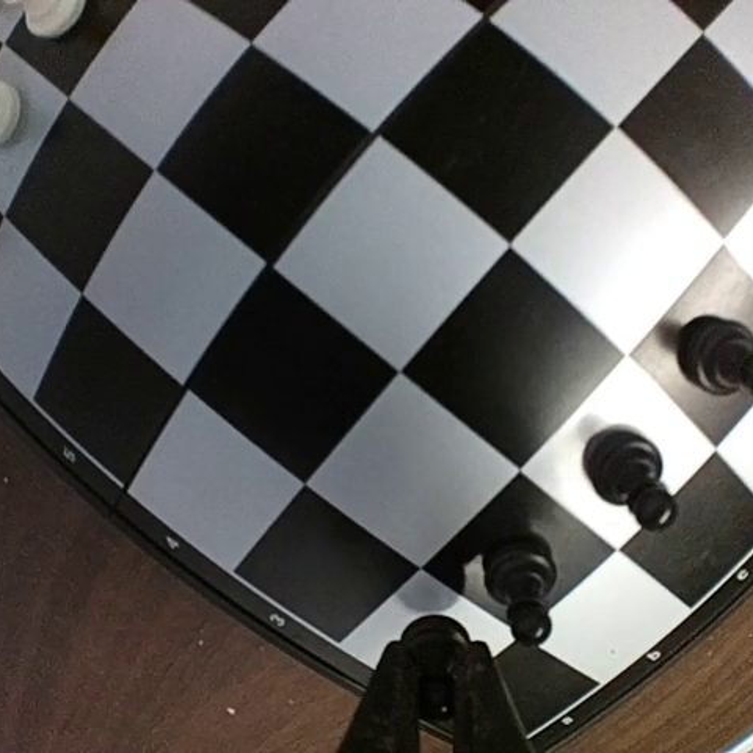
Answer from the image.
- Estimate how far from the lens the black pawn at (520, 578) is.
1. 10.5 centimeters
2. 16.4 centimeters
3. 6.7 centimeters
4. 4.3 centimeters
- 1.
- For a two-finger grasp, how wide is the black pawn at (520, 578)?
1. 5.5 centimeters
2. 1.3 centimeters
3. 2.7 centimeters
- 2.
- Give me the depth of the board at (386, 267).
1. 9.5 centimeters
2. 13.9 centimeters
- 1.
